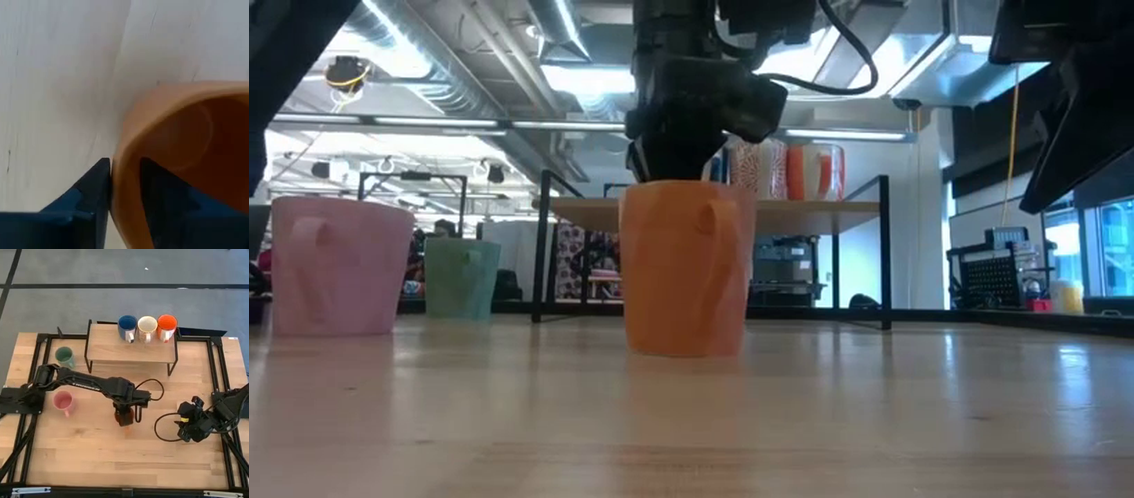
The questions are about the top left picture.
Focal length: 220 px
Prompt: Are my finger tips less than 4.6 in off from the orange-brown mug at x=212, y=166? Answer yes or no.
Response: yes

